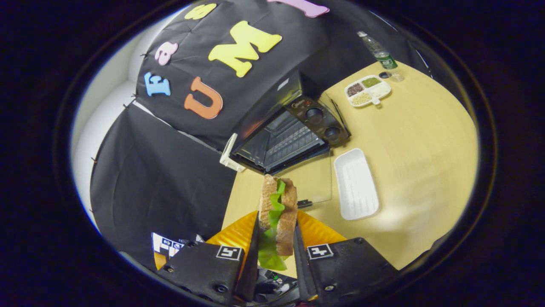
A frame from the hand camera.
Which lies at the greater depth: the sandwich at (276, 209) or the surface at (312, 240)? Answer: The sandwich at (276, 209).
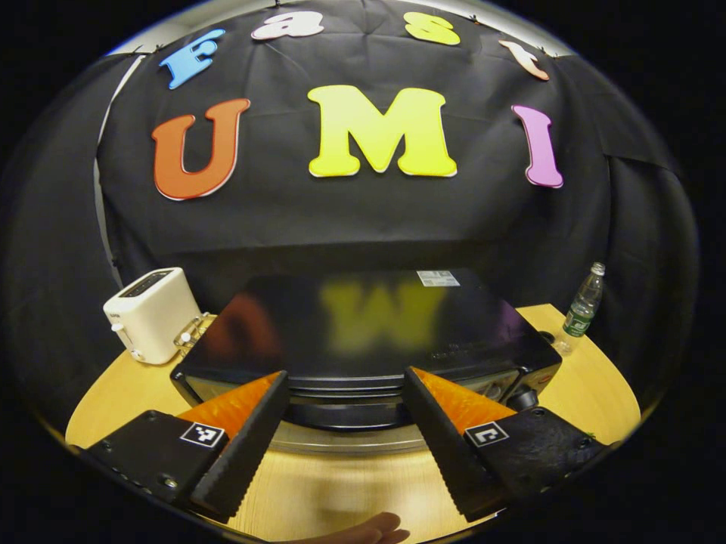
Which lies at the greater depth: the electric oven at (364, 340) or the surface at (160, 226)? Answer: The surface at (160, 226).
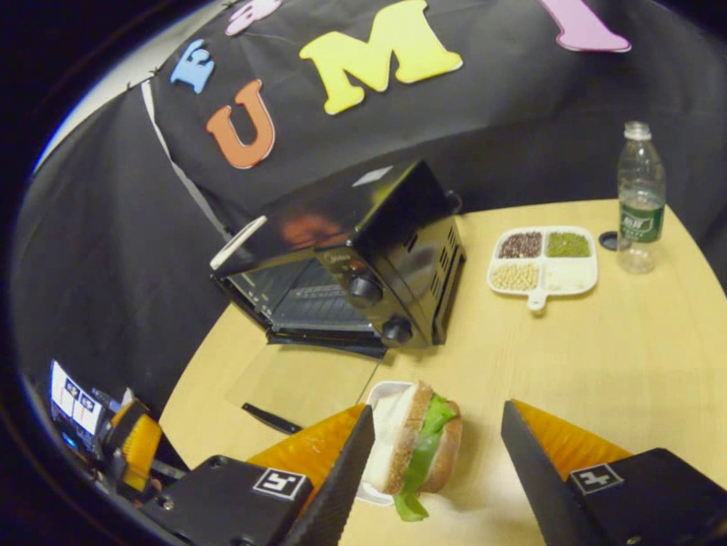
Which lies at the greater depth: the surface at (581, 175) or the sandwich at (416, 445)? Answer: The surface at (581, 175).
